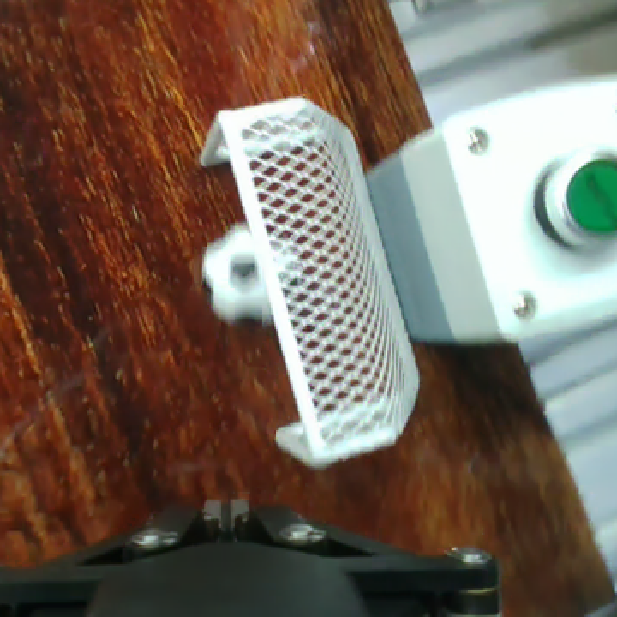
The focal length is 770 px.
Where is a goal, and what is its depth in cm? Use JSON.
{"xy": [316, 281], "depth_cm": 24.3}
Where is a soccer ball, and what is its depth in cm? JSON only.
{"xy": [239, 280], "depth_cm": 29.2}
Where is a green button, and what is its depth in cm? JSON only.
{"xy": [593, 194], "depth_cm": 22.6}
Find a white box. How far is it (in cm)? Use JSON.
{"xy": [537, 204], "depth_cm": 23.2}
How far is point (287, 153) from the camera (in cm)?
23.4
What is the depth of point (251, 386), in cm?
29.3
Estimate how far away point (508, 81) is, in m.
0.318
